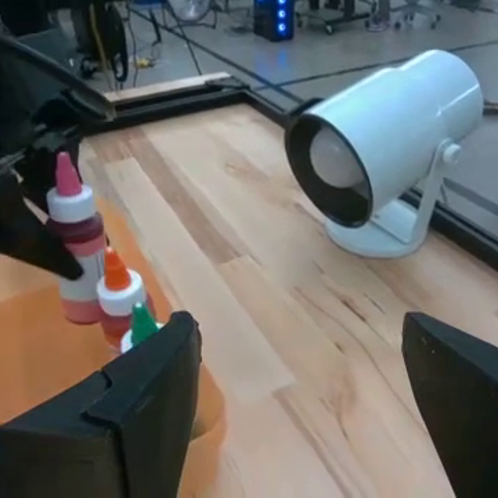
Question: How far must I translate sideways so my jaws align with the orange-tipped bottle seen at [122, 292] (centimetres)?
Answer: 9.3 centimeters left

Question: What is the projected distance from the fingertips to the orange-tipped bottle seen at [122, 292] along the approach direction (centimetres)?
Answer: 14.5 centimeters

